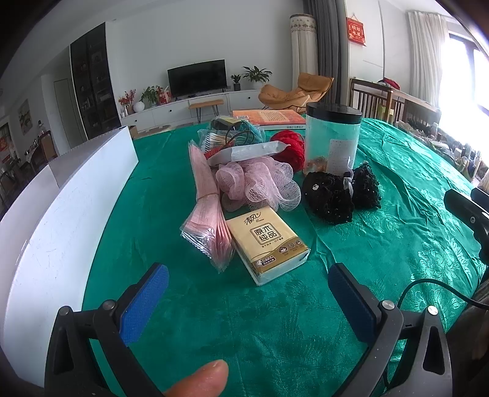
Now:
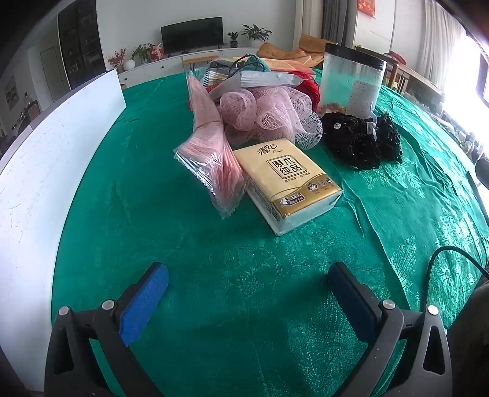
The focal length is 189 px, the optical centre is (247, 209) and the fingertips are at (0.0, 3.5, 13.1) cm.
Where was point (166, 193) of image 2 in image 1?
[177, 251]
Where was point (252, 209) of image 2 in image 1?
[241, 265]
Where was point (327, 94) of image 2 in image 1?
[310, 153]
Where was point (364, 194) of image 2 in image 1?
[336, 246]
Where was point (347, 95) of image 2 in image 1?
[327, 152]
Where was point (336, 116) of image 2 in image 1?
[316, 176]
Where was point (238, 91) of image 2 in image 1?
[230, 166]
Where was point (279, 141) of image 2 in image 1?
[262, 210]
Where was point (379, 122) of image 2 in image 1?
[355, 175]
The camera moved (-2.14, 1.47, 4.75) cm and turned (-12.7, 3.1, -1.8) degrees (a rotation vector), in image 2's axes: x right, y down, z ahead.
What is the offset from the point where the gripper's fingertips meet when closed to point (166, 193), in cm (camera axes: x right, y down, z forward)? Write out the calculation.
Match in image 1: (177, 251)
Lens distortion: too large to triangulate
Depth ≈ 15.2 cm
Right of the camera ≈ -6.9 cm
Down from the camera ≈ -1.4 cm
From the fingertips = (right, down, depth) - fingertips = (-6.9, -1.4, 15.2) - (0.0, 3.5, 13.1) = (-6.9, -4.9, 2.1) cm
Would closing now pinch that exact spot? no
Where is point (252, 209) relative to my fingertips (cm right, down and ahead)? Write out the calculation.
Match in image 1: (241, 265)
Lens distortion: small
Without the rotation = (241, 265) rotated by (12.7, -3.1, 1.8) degrees = (230, 221)
Disparity in x = 230 - 252 = -22 px
Pixels from centre = 230 - 247 = -17 px
Depth = (focal length * move right - pixels from centre * move ahead) / disparity = (189 * (-2.14) - (-17) * 4.75) / (-22) = (-404.46 - (-80.75)) / (-22) = -323.71 / (-22) = 14.7 cm
Right of the camera = (x - centre x) * depth / focal length = (252 - 247) * 14.7 / 189 = 0.4 cm
Down from the camera = (y - centre y) * depth / focal length = (209 - 209) * 14.7 / 189 = 0.0 cm
From the fingertips = (right, down, depth) - fingertips = (0.4, 0.0, 14.7) - (0.0, 3.5, 13.1) = (0.4, -3.5, 1.6) cm
Would closing now pinch that exact spot? no
